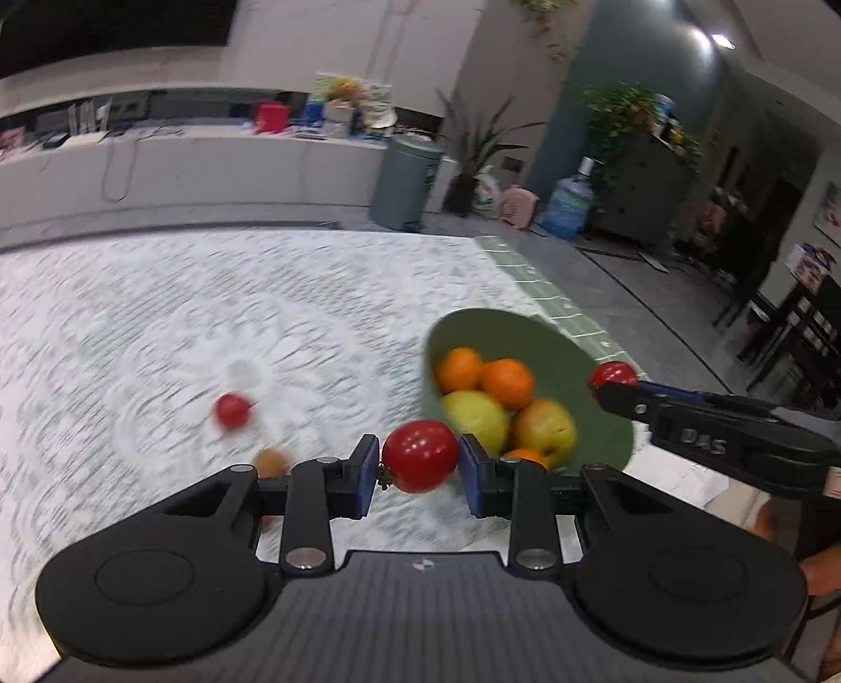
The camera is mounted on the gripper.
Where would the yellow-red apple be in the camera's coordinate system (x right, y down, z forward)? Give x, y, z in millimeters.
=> (100, 64, 307)
